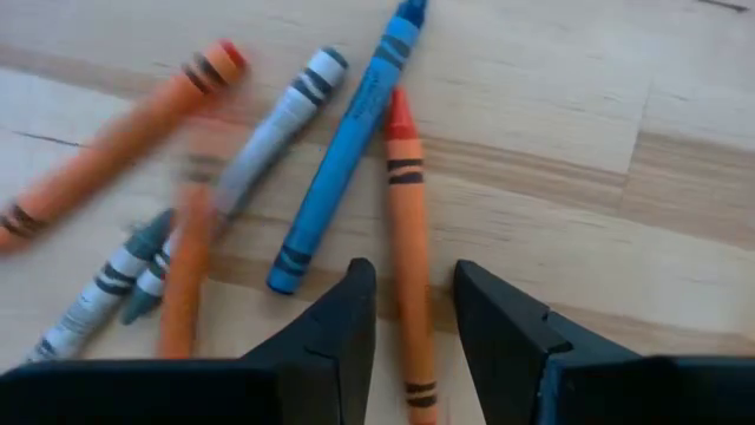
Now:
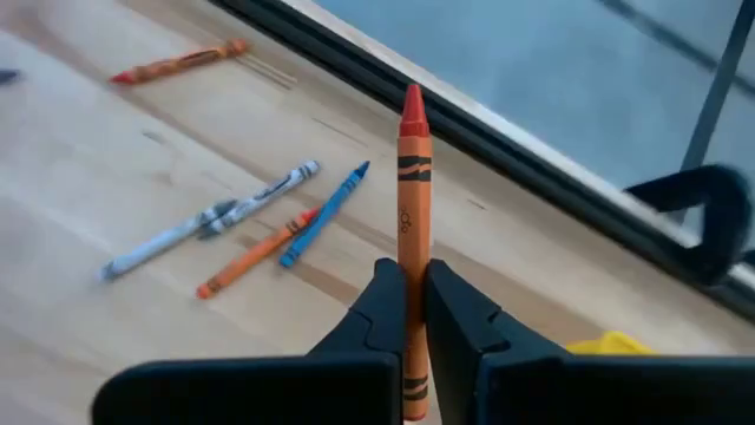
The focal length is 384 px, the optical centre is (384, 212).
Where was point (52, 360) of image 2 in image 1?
out of view
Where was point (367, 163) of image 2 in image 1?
out of view
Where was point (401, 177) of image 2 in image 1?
moved
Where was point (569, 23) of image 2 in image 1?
out of view
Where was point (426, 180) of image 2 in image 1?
moved
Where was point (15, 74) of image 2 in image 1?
out of view
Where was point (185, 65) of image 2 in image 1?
out of view
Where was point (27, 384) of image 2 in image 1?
out of view
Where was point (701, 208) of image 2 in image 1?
out of view
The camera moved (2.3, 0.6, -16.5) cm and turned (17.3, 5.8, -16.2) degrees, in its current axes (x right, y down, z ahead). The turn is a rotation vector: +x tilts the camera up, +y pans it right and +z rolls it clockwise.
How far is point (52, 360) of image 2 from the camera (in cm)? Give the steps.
Match in image 1: out of view, so can't triangulate
Depth ≈ 22.2 cm
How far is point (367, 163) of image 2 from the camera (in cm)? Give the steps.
Match in image 1: out of view, so can't triangulate
Depth ≈ 27.6 cm
